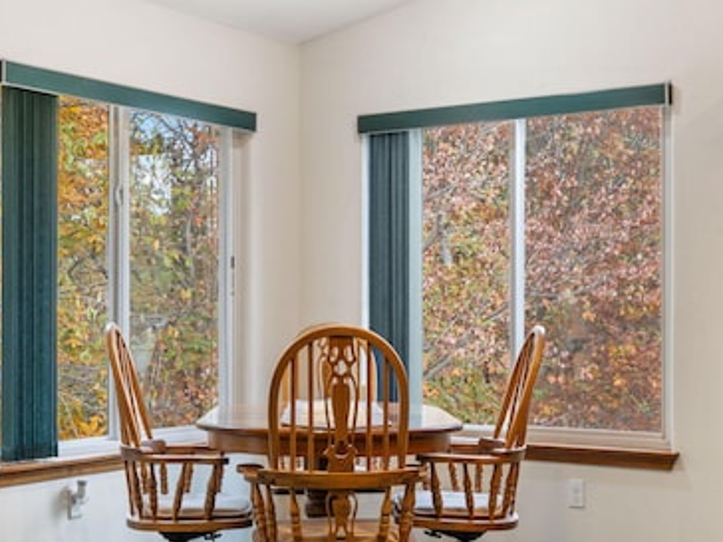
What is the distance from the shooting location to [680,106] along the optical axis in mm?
4493

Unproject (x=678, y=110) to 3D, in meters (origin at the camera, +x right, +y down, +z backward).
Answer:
(1.21, -0.61, -4.50)

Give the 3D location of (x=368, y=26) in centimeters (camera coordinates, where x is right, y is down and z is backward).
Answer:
(3, -110, -524)

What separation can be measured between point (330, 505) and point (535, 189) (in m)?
2.12

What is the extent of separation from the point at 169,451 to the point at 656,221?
7.00 ft

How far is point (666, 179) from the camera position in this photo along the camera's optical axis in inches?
179

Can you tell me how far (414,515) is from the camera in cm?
343

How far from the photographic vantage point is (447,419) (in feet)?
12.2

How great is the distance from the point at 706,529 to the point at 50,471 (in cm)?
245

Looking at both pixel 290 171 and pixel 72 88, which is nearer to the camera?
pixel 72 88

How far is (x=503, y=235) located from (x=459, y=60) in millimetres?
772

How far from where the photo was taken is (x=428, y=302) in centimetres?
510

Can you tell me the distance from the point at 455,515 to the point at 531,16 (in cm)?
217

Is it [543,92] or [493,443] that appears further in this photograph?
[543,92]

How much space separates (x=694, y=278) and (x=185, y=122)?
2172 mm

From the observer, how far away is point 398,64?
5.16m

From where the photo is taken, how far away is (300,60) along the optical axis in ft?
17.9

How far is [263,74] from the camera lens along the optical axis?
523 cm

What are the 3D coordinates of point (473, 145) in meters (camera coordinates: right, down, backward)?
(0.48, -0.54, -5.01)

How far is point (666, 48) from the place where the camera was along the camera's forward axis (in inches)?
178

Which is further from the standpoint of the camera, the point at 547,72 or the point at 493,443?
the point at 547,72
